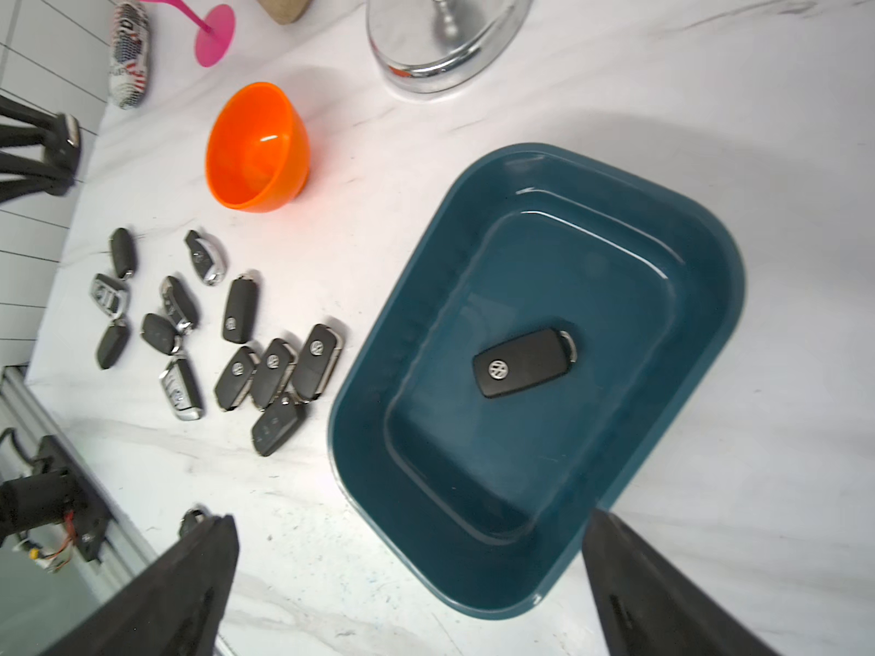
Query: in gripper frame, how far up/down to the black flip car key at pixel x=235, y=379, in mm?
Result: 126 millimeters down
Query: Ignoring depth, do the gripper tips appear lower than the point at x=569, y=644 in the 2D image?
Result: no
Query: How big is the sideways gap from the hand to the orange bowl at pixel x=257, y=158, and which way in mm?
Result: 159 millimeters to the left
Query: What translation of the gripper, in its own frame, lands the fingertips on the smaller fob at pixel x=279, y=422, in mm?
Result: 121 millimeters to the left, 141 millimeters down, 209 millimeters forward
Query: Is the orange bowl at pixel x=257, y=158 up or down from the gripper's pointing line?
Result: up
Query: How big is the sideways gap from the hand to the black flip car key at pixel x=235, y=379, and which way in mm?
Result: 177 millimeters to the left
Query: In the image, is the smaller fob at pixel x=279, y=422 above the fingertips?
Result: yes
